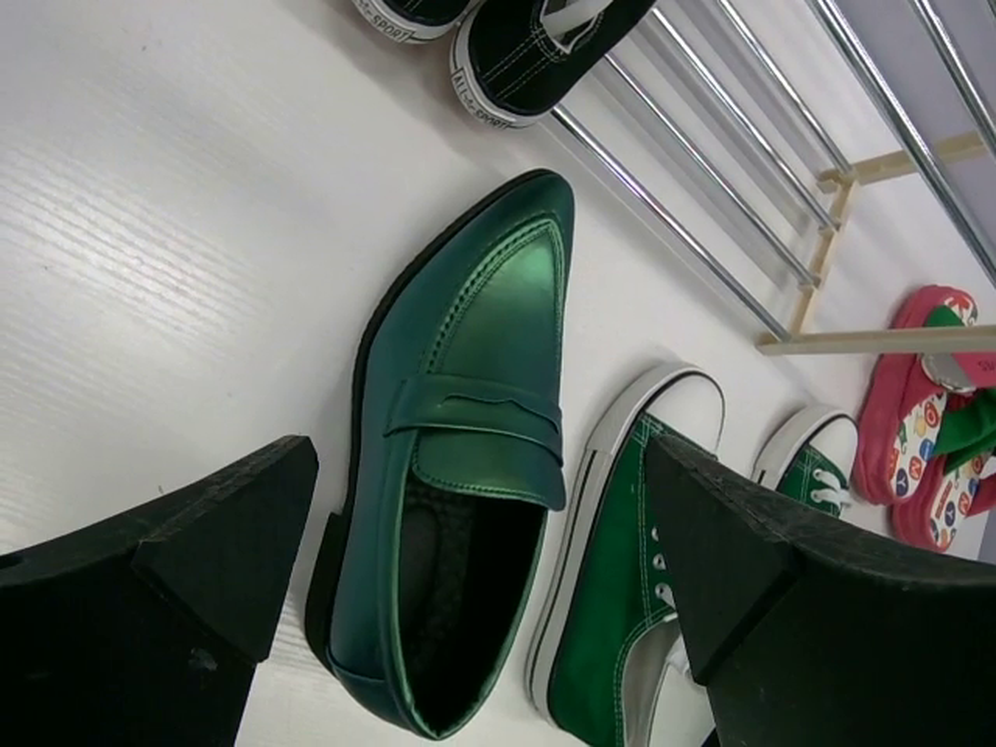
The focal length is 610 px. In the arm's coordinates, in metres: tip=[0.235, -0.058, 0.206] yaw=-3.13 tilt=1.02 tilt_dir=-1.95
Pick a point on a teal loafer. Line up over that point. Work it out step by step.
Teal loafer: at (430, 551)
Where the gripper would land: (295, 420)
Offset right in the image ≈ 0.060 m
Offset up in the image ≈ -0.070 m
Image right, in the arm's axes = (cos(yaw), sin(yaw)) = (cos(-3.13), sin(-3.13)) = (-1.000, -0.012)
Image up, in the arm's axes = (-sin(yaw), cos(yaw)) = (0.012, -1.000)
Move = offset right × image right + offset up × image up = 0.060 × (-1.000, -0.012) + (-0.070) × (0.012, -1.000) = (-0.061, 0.069) m
Target = tip + move = (0.235, -0.058) + (-0.061, 0.069) = (0.174, 0.011) m
Distance to move = √((-0.061)² + 0.069²) = 0.092 m
Lined up already (within 0.02 m)? 0.092 ≥ 0.02, so no
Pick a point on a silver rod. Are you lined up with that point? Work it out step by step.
Silver rod: at (662, 217)
Where the gripper would land: (295, 420)
Offset right in the image ≈ 0.252 m
Offset up in the image ≈ 0.138 m
Image right, in the arm's axes = (cos(yaw), sin(yaw)) = (cos(-3.13), sin(-3.13)) = (-1.000, -0.012)
Image up, in the arm's axes = (-sin(yaw), cos(yaw)) = (0.012, -1.000)
Move = offset right × image right + offset up × image up = 0.252 × (-1.000, -0.012) + 0.138 × (0.012, -1.000) = (-0.250, -0.141) m
Target = tip + move = (0.235, -0.058) + (-0.250, -0.141) = (-0.015, -0.199) m
Distance to move = √((-0.250)² + (-0.141)²) = 0.287 m
Lined up (within 0.02 m)? 0.287 ≥ 0.02, so no
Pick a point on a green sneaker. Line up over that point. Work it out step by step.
Green sneaker: at (806, 459)
Where the gripper would land: (295, 420)
Offset right in the image ≈ 0.397 m
Offset up in the image ≈ -0.045 m
Image right, in the arm's axes = (cos(yaw), sin(yaw)) = (cos(-3.13), sin(-3.13)) = (-1.000, -0.012)
Image up, in the arm's axes = (-sin(yaw), cos(yaw)) = (0.012, -1.000)
Move = offset right × image right + offset up × image up = 0.397 × (-1.000, -0.012) + (-0.045) × (0.012, -1.000) = (-0.398, 0.040) m
Target = tip + move = (0.235, -0.058) + (-0.398, 0.040) = (-0.163, -0.018) m
Distance to move = √((-0.398)² + 0.040²) = 0.400 m
Lined up already (within 0.02 m)? 0.400 ≥ 0.02, so no
